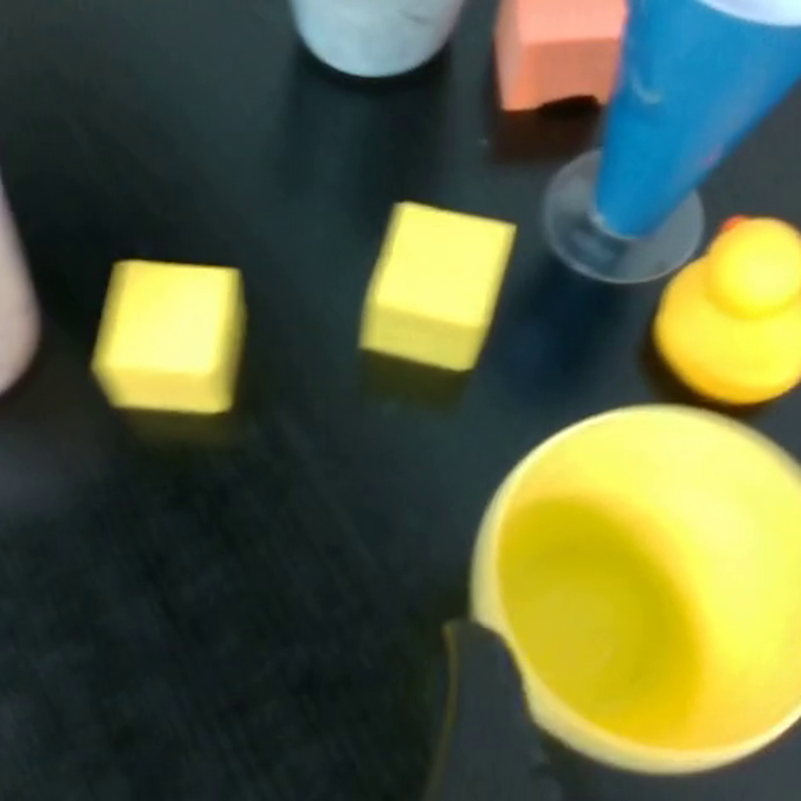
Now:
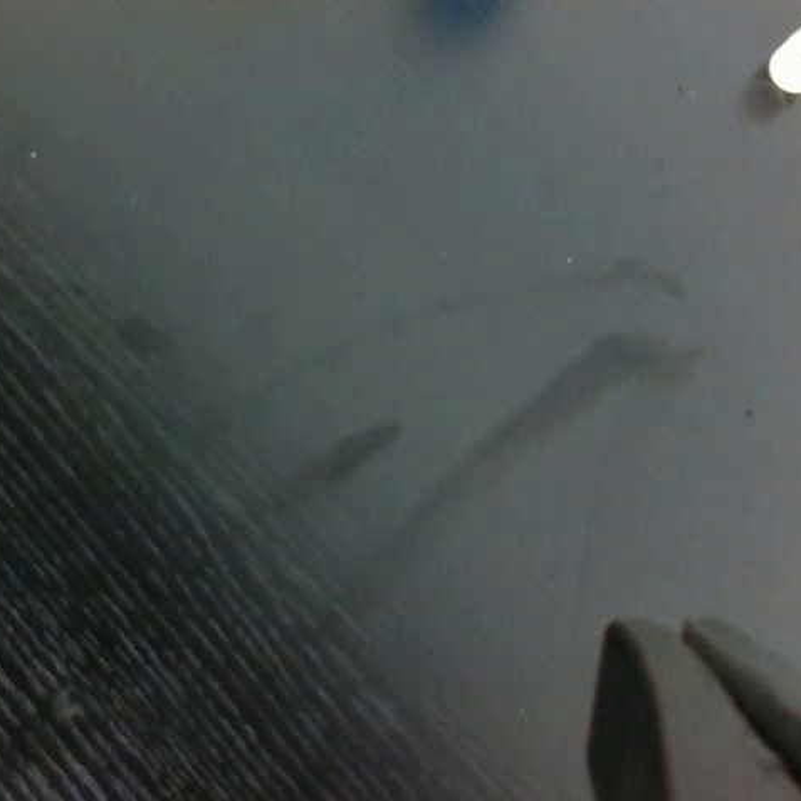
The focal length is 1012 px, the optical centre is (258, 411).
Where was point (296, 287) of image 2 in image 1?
out of view
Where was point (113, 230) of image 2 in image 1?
out of view
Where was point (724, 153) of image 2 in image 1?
out of view
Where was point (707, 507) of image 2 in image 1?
out of view
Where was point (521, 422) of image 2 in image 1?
out of view
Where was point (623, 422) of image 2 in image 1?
out of view
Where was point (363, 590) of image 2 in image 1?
out of view
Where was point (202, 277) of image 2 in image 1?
out of view
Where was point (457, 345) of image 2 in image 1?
out of view
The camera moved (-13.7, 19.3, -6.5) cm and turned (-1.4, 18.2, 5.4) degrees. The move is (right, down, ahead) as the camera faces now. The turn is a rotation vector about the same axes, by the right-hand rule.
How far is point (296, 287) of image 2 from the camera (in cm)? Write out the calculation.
Match in image 1: out of view, so can't triangulate
Depth by eye ≈ 29.6 cm
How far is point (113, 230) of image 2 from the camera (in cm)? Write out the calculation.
Match in image 1: out of view, so can't triangulate
Depth by eye ≈ 28.7 cm
